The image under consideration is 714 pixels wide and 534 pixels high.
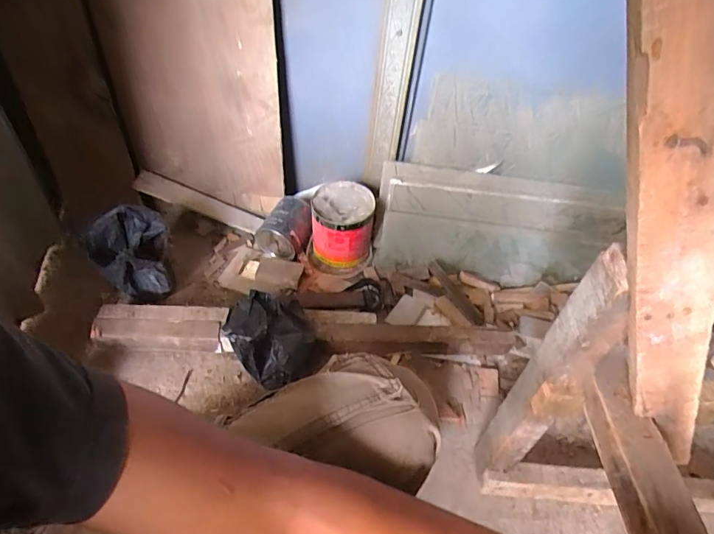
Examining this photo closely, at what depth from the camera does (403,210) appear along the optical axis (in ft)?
3.609

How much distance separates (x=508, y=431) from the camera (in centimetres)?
65.7

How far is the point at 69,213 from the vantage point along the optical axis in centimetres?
116.5

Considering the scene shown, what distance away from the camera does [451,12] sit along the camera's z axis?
3.213 ft

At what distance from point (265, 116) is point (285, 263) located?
1.143 ft

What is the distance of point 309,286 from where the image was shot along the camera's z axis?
3.472 feet

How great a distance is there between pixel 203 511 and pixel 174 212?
106.0cm

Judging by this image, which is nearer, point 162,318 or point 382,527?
point 382,527

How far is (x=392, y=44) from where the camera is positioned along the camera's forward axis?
3.097 feet

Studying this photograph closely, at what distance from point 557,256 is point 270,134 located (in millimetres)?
777

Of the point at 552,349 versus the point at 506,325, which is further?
the point at 506,325

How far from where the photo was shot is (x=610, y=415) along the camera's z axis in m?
0.512

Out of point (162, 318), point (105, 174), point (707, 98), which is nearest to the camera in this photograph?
point (707, 98)

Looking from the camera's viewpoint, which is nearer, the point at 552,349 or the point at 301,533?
the point at 301,533

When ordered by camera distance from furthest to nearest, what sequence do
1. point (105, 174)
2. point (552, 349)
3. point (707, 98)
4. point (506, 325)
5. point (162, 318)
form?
point (105, 174) → point (506, 325) → point (162, 318) → point (552, 349) → point (707, 98)

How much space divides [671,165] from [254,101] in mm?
931

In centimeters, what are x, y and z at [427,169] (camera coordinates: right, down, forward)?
(17.2, -23.9, 109.4)

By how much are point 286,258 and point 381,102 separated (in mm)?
439

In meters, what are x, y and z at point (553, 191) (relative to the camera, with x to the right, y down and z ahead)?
(0.483, -0.186, 1.101)

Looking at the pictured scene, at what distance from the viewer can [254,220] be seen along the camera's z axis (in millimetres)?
1209

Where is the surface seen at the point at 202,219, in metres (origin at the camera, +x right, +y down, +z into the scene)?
(-0.408, -0.126, 1.182)

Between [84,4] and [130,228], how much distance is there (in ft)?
1.671

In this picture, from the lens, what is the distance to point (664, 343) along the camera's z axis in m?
0.423
